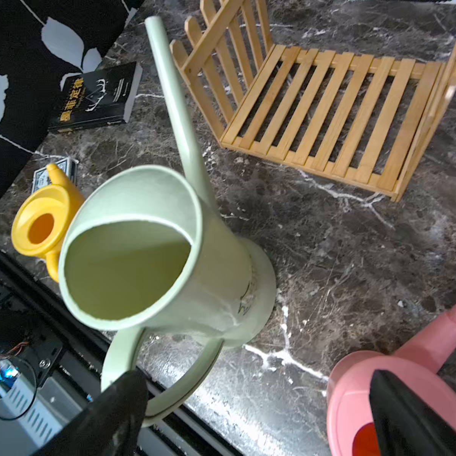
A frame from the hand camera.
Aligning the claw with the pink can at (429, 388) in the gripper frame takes 12.1 centimetres to the right and 8.0 centimetres down.
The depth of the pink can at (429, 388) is 17.6 centimetres.
